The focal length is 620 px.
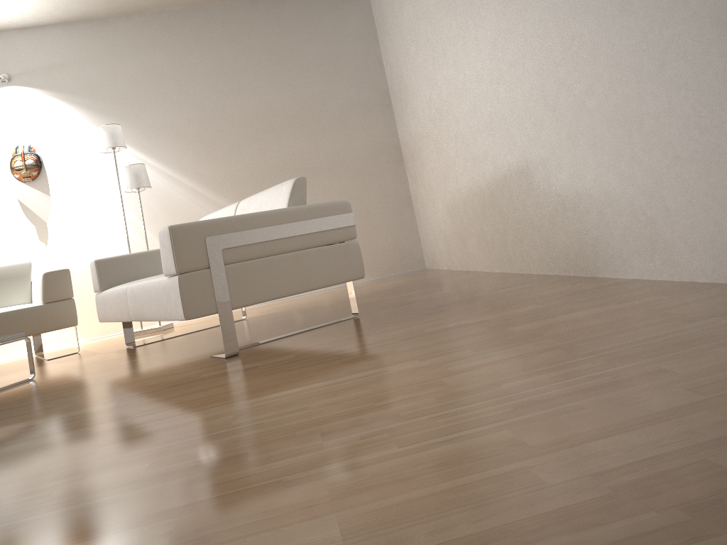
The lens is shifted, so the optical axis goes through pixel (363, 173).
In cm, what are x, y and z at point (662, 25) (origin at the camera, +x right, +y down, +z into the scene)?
(98, -49, 204)

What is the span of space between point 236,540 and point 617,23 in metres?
2.10

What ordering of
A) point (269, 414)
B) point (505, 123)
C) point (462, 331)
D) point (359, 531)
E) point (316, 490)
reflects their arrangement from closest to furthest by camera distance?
1. point (359, 531)
2. point (316, 490)
3. point (269, 414)
4. point (462, 331)
5. point (505, 123)

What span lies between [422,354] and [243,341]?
56.2 inches

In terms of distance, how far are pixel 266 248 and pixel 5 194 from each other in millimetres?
3677

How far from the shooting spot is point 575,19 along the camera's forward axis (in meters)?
2.55

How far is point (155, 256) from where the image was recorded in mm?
4024

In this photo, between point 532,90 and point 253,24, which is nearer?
point 532,90

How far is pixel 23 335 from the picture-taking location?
10.5 feet

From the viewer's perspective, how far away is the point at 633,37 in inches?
86.7

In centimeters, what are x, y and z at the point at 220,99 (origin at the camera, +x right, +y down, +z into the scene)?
(-131, -67, 568)

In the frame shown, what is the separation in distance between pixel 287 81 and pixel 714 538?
17.8 ft

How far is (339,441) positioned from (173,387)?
116 centimetres

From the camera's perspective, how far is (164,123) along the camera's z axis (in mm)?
5579

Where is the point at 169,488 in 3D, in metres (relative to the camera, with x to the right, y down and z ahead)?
(-0.34, 0.55, 1.09)

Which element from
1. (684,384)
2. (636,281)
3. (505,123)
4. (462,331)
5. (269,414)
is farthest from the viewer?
(505,123)

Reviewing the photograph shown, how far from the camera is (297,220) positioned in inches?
112

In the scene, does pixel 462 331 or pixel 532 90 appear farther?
pixel 532 90

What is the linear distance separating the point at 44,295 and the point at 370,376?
324 cm

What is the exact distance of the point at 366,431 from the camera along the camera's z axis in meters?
1.19

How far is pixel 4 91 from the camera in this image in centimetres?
542

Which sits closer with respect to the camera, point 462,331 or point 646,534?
point 646,534

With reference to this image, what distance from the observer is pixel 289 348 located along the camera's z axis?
2482 mm
